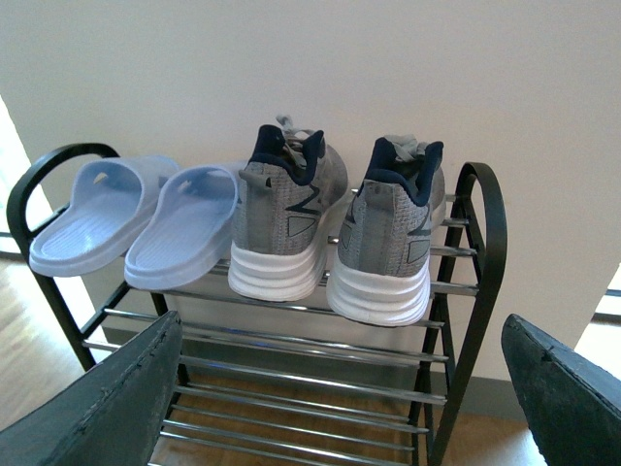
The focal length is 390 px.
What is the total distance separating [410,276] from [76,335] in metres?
0.458

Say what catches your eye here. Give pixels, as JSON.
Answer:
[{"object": "rack", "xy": [466, 290]}]

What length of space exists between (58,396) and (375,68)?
0.509m

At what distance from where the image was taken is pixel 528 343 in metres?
0.088

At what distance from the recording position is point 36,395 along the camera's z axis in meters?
0.845

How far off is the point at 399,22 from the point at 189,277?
38.3 centimetres

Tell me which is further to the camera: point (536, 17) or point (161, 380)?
point (536, 17)

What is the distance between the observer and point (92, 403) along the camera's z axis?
0.066 meters

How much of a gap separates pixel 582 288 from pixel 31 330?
3.992ft

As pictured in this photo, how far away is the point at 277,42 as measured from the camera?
19.56 inches

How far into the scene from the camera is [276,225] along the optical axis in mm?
308

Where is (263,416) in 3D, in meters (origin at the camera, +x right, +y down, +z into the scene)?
(-0.100, 0.376, 0.811)

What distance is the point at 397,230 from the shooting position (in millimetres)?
279

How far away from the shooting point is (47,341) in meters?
0.958

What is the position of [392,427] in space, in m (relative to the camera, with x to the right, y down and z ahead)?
(0.149, 0.346, 0.699)

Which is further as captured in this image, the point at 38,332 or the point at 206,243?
the point at 38,332

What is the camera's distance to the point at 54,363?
2.978 ft

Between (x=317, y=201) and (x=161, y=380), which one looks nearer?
(x=161, y=380)
